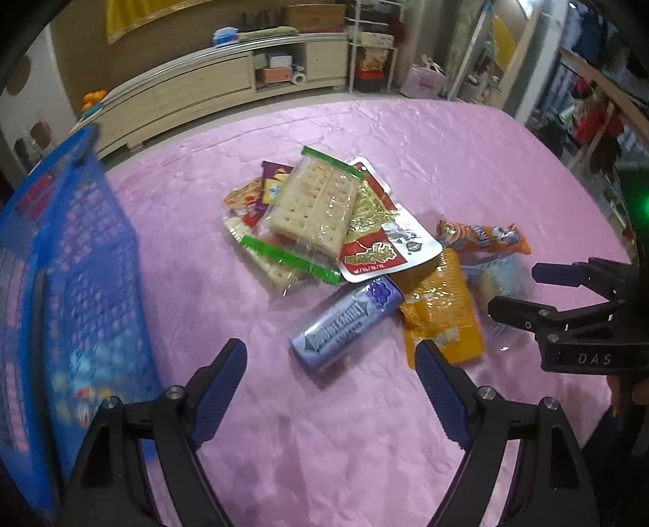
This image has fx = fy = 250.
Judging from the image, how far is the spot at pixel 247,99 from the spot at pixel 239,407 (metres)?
1.536 meters

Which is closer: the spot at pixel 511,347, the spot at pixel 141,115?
the spot at pixel 511,347

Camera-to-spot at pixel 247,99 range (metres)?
1.187 meters

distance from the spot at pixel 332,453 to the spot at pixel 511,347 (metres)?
0.159 meters

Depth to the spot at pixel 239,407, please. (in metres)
0.135 meters

